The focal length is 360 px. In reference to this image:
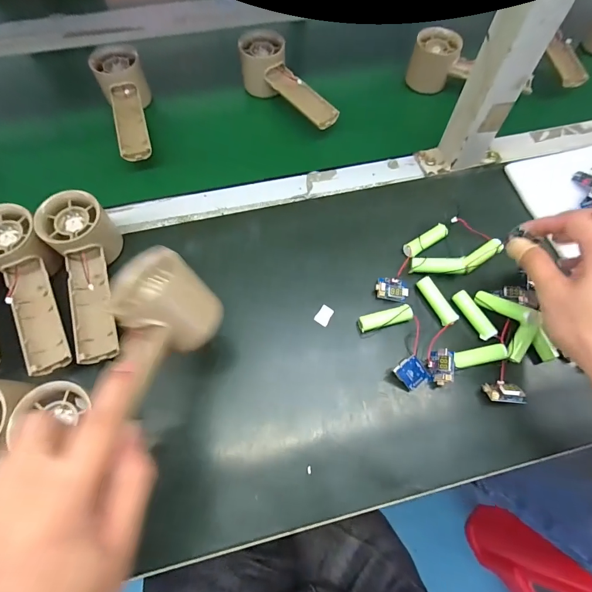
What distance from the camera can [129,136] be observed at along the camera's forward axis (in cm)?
41.3

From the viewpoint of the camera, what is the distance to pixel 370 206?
40.3 centimetres

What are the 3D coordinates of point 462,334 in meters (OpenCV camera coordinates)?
(0.157, 0.036, 0.337)

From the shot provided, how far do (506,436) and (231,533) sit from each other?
0.787 ft

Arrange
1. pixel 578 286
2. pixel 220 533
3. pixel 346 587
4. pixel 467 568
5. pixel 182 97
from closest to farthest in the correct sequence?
pixel 578 286 → pixel 220 533 → pixel 346 587 → pixel 182 97 → pixel 467 568

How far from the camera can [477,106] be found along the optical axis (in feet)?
1.165

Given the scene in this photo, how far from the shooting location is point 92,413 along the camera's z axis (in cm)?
19.0

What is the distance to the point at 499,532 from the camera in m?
0.882

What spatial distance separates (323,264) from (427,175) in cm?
17.2

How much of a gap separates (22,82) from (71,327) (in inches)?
36.92

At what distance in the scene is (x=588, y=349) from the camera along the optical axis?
0.782 ft

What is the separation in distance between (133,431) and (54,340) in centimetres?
16.6

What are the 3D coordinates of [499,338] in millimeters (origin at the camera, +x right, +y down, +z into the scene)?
(187, 39, 328)

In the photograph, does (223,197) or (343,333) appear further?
(223,197)

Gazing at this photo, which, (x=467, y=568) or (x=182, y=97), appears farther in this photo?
(x=467, y=568)

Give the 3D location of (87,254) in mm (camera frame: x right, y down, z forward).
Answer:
(-192, -39, 330)

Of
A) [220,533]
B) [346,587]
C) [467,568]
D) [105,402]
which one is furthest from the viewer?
[467,568]

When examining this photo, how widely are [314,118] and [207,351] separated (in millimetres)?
300

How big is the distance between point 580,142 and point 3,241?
0.646 metres

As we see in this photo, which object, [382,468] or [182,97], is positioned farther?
[182,97]

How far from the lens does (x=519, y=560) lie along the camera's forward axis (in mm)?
833

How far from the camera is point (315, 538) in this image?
429 millimetres

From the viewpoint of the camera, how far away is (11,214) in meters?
0.326
